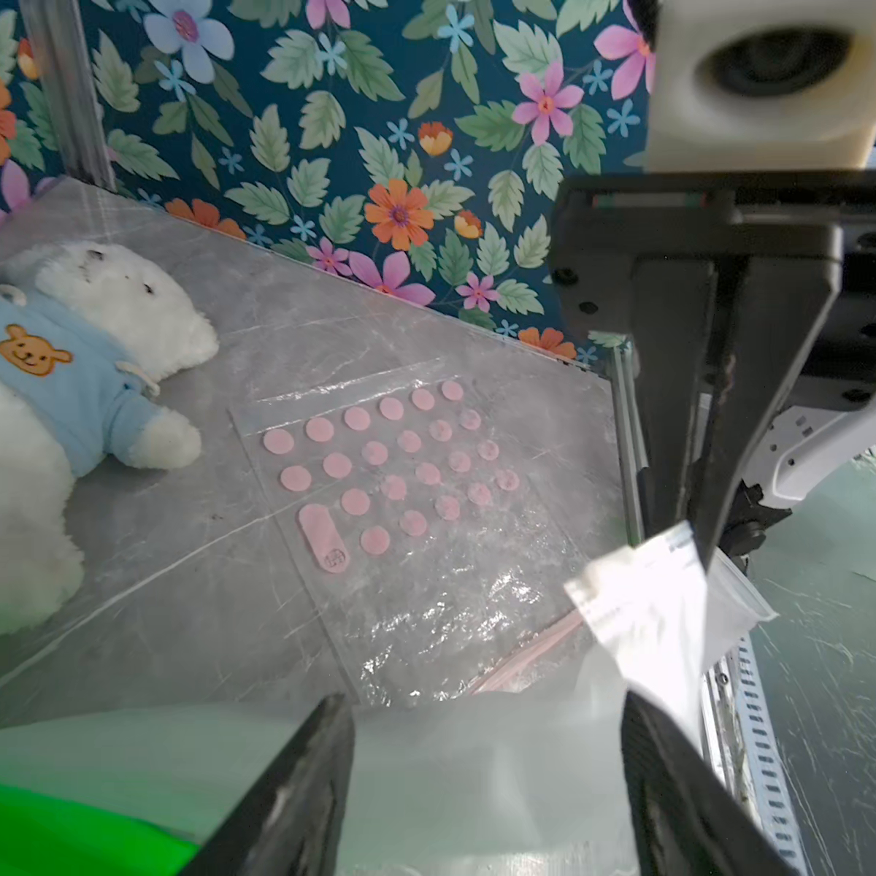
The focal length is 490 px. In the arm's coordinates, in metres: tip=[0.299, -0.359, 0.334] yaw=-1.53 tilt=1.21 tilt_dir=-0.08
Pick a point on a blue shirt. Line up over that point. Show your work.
Blue shirt: pixel (77, 383)
Going straight down, the gripper lands at: (347, 843)
Offset right in the image ≈ -0.243 m
Offset up in the image ≈ 0.234 m
Image right, in the arm's axes = (cos(yaw), sin(yaw)) = (cos(-1.53), sin(-1.53)) = (0.041, -0.999)
Image up, in the arm's axes = (-sin(yaw), cos(yaw)) = (0.999, 0.041)
Move = offset right × image right + offset up × image up = -0.243 × (0.041, -0.999) + 0.234 × (0.999, 0.041) = (0.224, 0.252) m
New position = tip + move = (0.299, -0.359) + (0.224, 0.252) = (0.523, -0.107) m
Distance to move = √(0.224² + 0.252²) = 0.337 m
Lined up before moving (within 0.02 m)? 0.337 ≥ 0.02, so no
